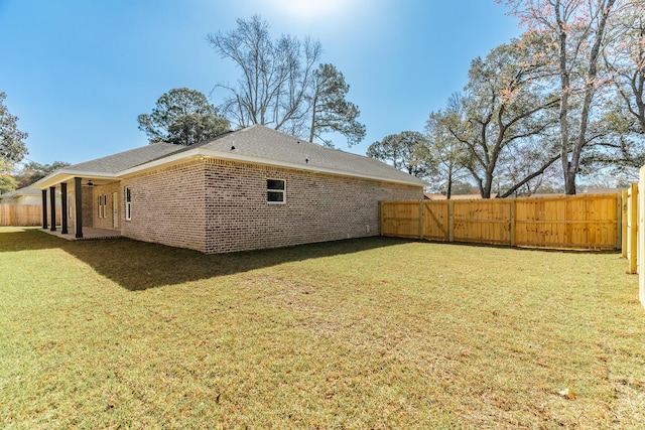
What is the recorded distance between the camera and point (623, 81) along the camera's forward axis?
50.4 feet

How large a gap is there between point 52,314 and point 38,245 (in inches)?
372

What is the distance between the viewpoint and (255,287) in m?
5.05

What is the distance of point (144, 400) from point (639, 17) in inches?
782

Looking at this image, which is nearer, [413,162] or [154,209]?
[154,209]

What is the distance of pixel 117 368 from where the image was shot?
8.27 ft

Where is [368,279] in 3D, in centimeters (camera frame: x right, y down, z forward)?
(88, 123, 556)

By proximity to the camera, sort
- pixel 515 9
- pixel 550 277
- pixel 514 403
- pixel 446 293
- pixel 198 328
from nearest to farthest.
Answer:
pixel 514 403, pixel 198 328, pixel 446 293, pixel 550 277, pixel 515 9

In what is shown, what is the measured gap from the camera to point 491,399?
6.91ft

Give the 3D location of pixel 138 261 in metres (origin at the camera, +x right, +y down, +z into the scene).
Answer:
(-4.59, 1.16, 7.25)

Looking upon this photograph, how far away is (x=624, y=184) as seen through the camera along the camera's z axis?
22.7 metres

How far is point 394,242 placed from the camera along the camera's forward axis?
11.8 metres

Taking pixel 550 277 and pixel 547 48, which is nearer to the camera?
pixel 550 277

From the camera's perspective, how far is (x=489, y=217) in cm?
1124

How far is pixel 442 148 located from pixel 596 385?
26.3 m

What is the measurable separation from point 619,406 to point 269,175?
8939 mm

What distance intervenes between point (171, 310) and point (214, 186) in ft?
16.3

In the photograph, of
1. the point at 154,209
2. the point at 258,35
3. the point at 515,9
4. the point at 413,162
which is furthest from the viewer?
the point at 413,162

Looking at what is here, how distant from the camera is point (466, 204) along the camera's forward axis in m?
11.8

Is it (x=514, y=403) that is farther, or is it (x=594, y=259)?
(x=594, y=259)

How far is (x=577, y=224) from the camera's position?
9438 millimetres

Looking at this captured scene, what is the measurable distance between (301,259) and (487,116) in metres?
20.3

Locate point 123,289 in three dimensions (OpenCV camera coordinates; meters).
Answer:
(-3.33, 1.25, 4.86)
